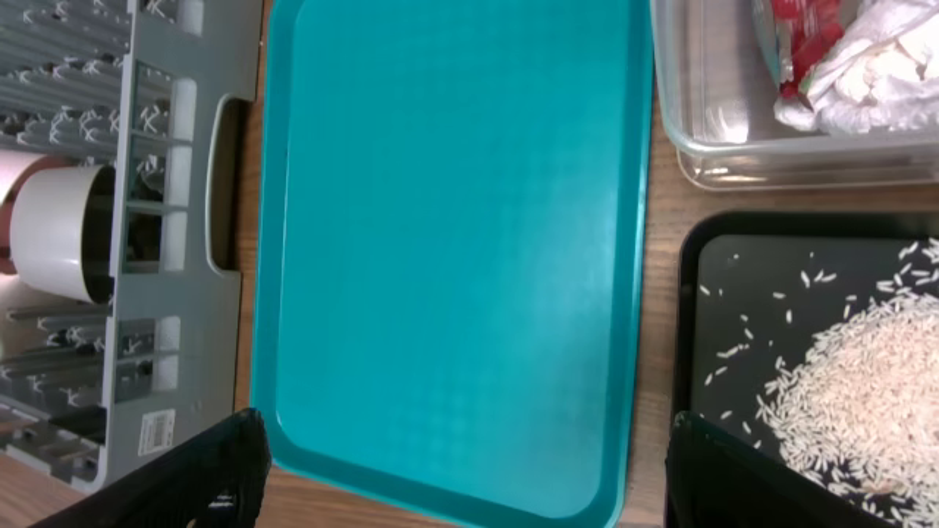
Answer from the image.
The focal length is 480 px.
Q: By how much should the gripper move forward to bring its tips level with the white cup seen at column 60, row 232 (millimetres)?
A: 254 mm
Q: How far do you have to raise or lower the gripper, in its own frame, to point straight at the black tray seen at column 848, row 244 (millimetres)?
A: Down: 22 mm
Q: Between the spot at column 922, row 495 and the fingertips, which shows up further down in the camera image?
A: The spot at column 922, row 495
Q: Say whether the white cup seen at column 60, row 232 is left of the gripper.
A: Yes
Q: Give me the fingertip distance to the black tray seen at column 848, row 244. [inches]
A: 9.9 in
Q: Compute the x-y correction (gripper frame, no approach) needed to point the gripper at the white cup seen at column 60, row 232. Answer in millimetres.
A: Left: 302 mm; down: 54 mm
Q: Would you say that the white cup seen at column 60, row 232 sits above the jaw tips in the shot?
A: Yes
